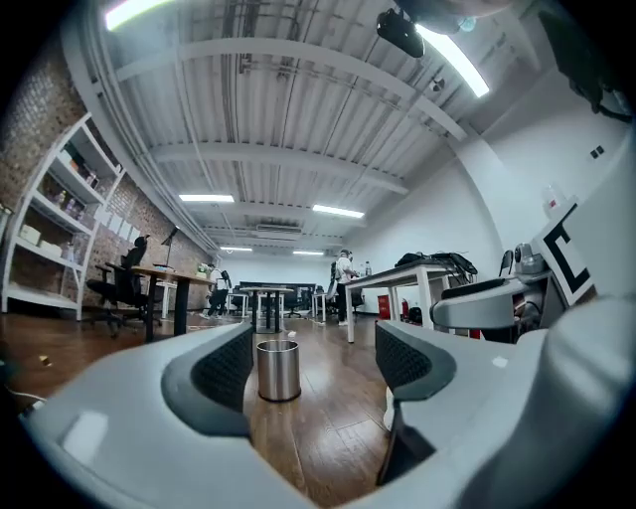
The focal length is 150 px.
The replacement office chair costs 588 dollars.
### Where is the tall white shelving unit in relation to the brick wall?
The white shelving unit is next to the brick wall.

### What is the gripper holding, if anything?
Nothing

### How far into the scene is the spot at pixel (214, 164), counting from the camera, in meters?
2.39

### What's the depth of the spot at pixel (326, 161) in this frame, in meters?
2.44

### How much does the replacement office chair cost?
588 dollars

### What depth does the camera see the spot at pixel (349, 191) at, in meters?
3.38

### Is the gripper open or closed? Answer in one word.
Open

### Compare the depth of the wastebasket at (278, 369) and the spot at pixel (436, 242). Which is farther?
spot at pixel (436, 242)

